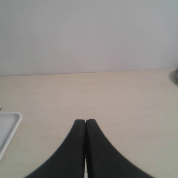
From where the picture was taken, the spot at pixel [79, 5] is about 582mm away.
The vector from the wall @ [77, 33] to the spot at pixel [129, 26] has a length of 177mm.
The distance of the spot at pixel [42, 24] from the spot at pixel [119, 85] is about 333mm.
